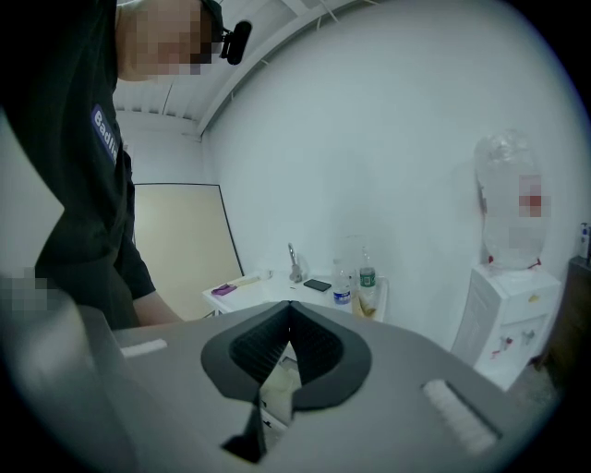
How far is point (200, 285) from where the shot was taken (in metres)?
1.111

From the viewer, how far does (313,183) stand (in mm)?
770

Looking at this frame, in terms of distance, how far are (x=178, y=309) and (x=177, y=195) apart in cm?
106.7

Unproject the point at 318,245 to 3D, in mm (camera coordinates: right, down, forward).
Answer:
(138, 67, 811)

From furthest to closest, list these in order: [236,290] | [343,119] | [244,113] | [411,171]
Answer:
[244,113] > [236,290] > [343,119] > [411,171]

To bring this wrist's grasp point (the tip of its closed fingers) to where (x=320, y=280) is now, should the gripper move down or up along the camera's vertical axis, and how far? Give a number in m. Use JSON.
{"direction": "down", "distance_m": 0.217}

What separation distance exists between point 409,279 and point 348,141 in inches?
28.94

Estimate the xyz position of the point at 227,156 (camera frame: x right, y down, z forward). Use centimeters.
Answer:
(-72.0, -83.0, 130.4)

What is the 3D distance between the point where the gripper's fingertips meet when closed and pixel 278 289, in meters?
0.821

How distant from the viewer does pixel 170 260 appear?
0.962m

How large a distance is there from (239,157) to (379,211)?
124.8cm

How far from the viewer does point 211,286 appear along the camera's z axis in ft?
3.840

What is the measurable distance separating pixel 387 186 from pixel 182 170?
2126mm

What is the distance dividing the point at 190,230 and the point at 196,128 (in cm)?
164.6

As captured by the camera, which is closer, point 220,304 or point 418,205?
point 418,205

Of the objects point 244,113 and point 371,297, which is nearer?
point 371,297

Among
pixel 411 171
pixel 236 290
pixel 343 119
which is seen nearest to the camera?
pixel 411 171

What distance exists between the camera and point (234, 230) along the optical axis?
1.392 metres

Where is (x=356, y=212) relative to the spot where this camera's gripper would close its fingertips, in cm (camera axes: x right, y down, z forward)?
(31.3, -15.6, 54.3)

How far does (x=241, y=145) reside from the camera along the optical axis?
113.9 centimetres

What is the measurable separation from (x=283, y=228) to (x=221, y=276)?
0.854 metres

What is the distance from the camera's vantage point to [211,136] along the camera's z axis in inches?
60.31

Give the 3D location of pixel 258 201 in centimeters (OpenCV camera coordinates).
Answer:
(-29.4, -25.7, 108.5)

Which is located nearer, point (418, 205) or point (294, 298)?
point (418, 205)

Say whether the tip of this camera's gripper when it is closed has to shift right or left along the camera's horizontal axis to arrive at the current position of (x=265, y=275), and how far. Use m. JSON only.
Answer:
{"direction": "left", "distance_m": 0.220}

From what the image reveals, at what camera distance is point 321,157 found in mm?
712

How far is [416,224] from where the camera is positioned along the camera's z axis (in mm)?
489
